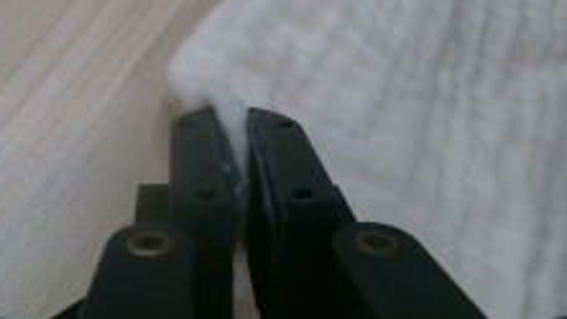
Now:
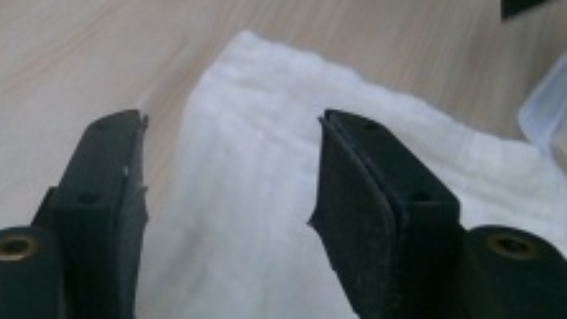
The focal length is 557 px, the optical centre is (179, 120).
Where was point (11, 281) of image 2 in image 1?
on the gripper
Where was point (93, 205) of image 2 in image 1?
on the gripper
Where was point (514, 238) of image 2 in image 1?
on the gripper
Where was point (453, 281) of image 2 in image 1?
on the gripper
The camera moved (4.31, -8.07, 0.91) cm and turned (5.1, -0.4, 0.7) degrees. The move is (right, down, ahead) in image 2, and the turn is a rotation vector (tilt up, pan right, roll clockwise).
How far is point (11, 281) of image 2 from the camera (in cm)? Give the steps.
In image 1: it moves with the camera, so can't triangulate
Estimated depth ≈ 6.4 cm
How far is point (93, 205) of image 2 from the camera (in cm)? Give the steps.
In image 1: it moves with the camera, so can't triangulate
Estimated depth ≈ 7.3 cm
